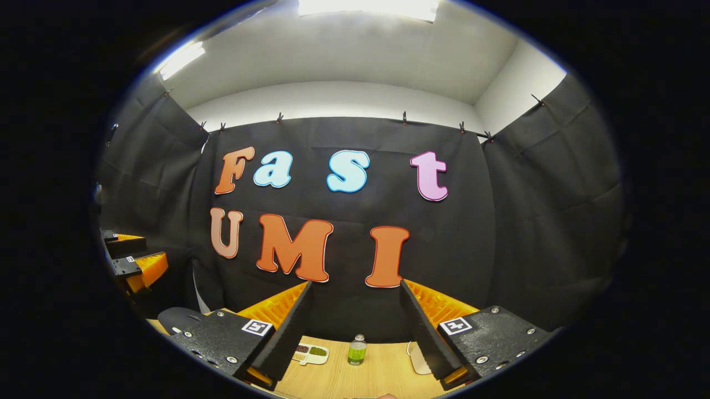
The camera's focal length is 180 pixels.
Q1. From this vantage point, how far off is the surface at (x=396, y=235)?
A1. 0.748 metres

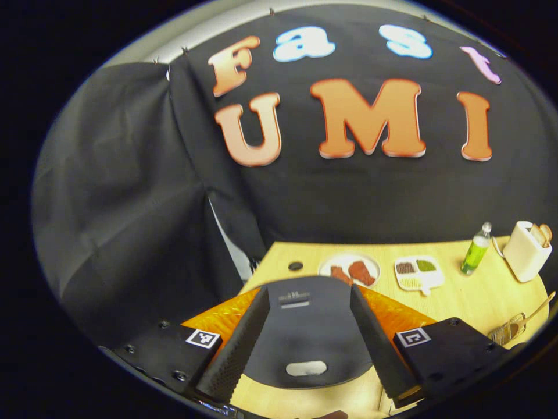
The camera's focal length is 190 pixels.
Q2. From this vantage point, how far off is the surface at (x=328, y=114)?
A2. 0.534 metres

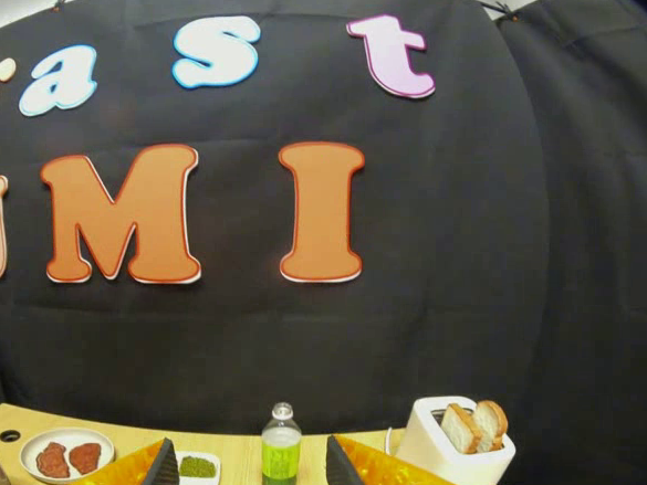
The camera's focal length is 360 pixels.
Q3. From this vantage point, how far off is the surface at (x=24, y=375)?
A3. 0.589 metres

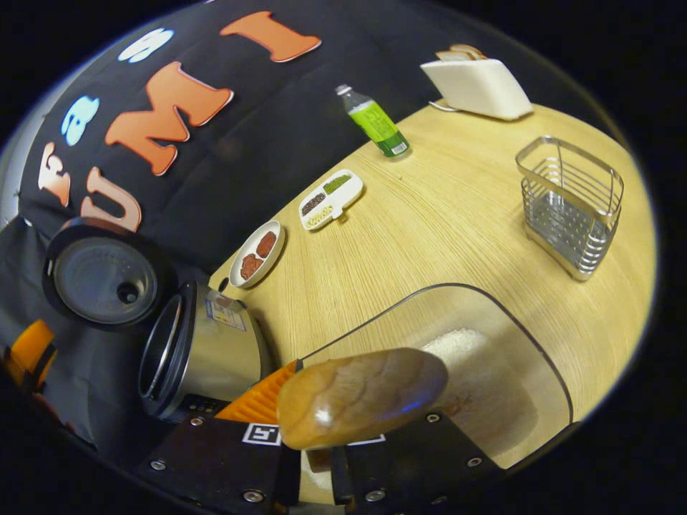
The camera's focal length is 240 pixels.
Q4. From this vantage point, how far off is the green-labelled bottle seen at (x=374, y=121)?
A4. 0.359 metres

